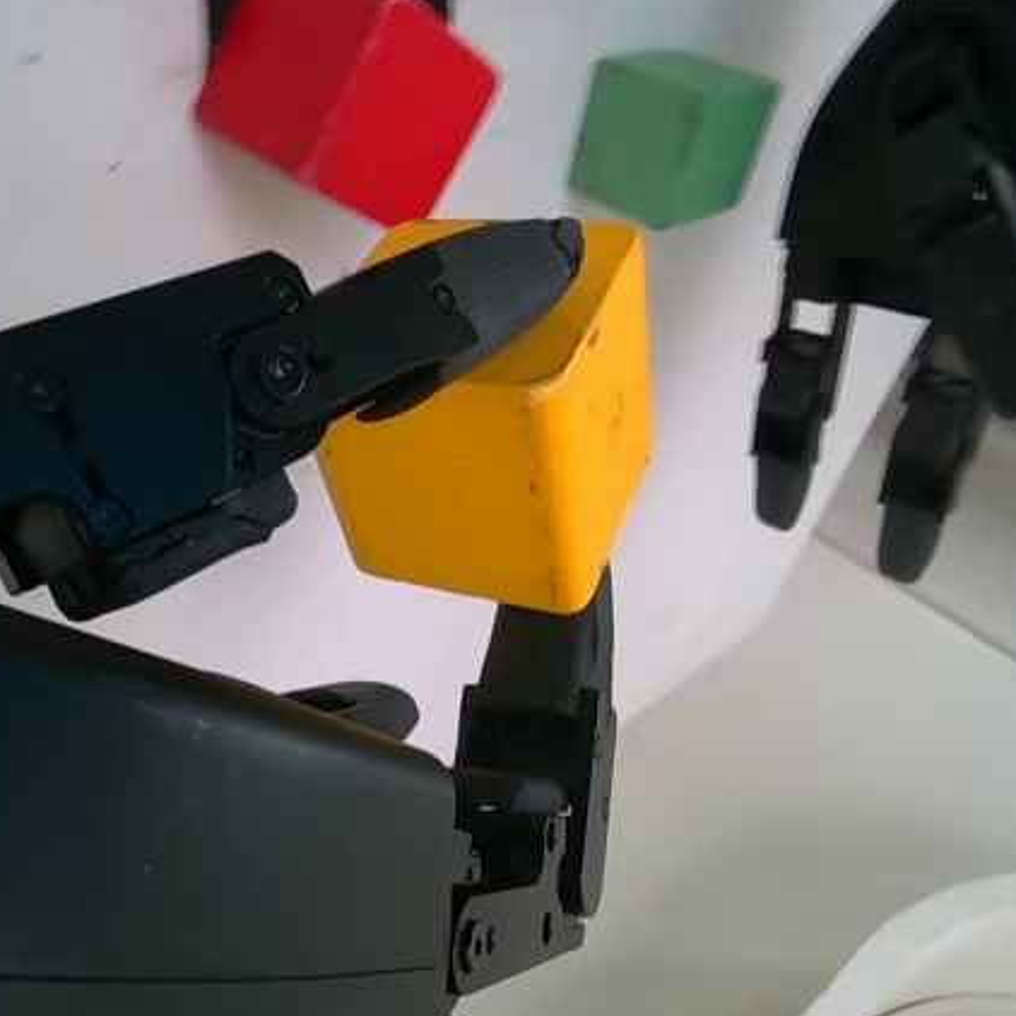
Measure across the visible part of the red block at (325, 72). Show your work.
Real span: about 6.5 cm
Edges: (230, 25), (467, 143)
Span in the image = sqrt((467 - 230)^2 + (143 - 25)^2) = 265 px
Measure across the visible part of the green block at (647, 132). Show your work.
Real span: about 6.6 cm
Edges: (586, 112), (750, 166)
Span in the image = sqrt((750 - 586)^2 + (166 - 112)^2) = 173 px
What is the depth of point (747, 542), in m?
0.77
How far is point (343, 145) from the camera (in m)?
0.22
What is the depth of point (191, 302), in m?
0.09
